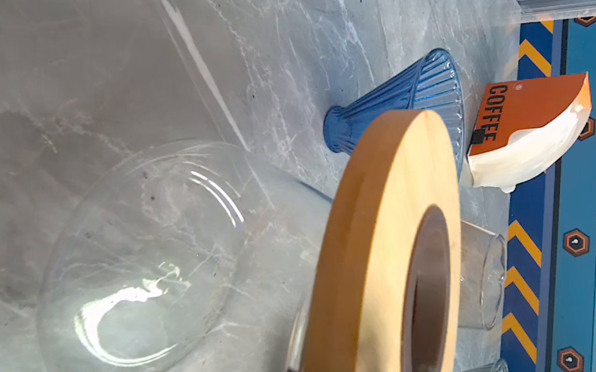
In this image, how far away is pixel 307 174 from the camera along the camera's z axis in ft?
0.936

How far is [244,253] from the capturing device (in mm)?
250

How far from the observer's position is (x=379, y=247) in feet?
0.317

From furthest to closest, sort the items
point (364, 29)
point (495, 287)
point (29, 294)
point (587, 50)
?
1. point (587, 50)
2. point (495, 287)
3. point (364, 29)
4. point (29, 294)

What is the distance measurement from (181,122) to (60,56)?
2.17 inches

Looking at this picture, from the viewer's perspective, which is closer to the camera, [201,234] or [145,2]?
[145,2]

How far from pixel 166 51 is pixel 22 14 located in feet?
0.178

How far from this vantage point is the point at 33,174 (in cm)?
16.9

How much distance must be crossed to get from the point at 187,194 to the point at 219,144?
29 mm

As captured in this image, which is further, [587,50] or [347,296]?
[587,50]

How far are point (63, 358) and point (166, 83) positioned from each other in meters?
0.110

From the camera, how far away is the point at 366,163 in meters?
0.104

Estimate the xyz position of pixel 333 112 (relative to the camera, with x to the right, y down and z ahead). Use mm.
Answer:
(25, -48, 297)

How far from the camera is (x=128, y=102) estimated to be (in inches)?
7.52

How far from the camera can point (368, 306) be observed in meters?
0.091

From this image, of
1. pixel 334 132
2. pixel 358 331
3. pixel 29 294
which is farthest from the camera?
pixel 334 132

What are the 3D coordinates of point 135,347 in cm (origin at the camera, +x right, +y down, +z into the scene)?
(-6.8, 6.4, 20.7)

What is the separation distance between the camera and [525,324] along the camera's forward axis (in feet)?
2.570

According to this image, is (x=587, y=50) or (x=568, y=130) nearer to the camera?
(x=568, y=130)

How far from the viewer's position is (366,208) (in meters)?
0.097

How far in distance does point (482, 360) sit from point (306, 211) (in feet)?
1.715

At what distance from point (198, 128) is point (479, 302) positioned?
0.803ft

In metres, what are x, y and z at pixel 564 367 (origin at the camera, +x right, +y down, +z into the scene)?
(0.481, 0.305, 0.742)
